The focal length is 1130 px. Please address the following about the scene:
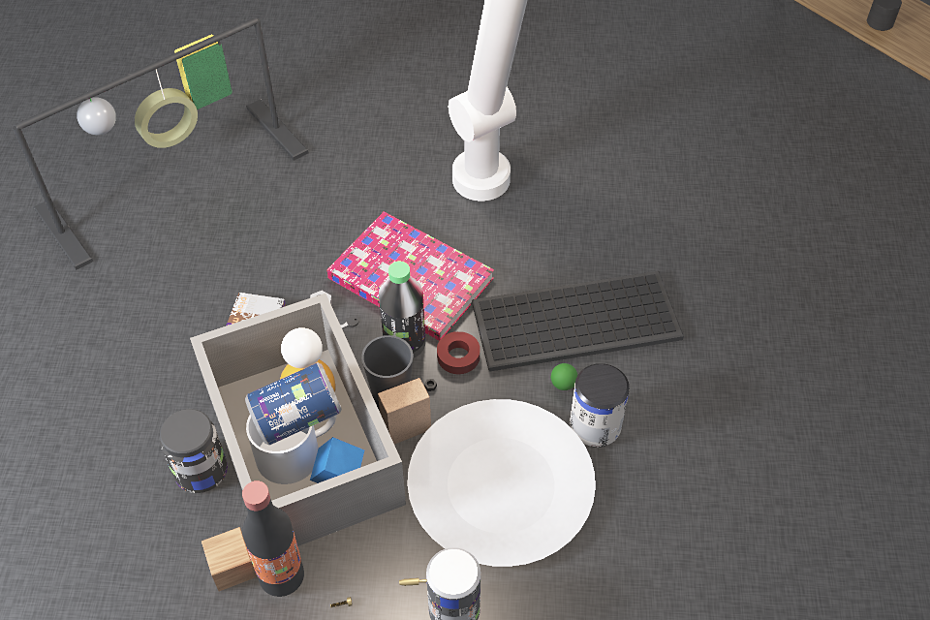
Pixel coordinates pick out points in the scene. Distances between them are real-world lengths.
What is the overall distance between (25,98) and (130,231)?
40.2 cm

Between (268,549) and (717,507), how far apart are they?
61.3cm

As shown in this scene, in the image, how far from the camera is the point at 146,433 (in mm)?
1623

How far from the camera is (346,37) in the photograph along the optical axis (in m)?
2.145

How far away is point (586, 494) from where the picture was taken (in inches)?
60.74

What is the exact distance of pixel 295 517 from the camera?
1456mm

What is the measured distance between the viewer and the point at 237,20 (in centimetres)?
217.5

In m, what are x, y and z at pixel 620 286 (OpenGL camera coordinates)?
(0.242, 0.037, -1.761)

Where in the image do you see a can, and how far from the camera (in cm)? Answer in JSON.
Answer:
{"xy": [453, 585], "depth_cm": 135.4}

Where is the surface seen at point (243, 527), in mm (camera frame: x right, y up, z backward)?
(-269, -264, -1372)

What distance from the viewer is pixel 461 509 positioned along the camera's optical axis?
154.5 cm

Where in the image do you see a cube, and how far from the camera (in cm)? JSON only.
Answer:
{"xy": [335, 460], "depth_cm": 152.1}

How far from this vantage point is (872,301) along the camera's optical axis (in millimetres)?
1763

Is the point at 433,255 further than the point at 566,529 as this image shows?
Yes

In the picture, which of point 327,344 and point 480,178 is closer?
point 327,344

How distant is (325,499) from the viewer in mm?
1450

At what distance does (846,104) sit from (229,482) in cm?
126.9

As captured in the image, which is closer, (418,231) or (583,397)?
(583,397)

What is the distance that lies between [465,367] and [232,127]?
26.20 inches
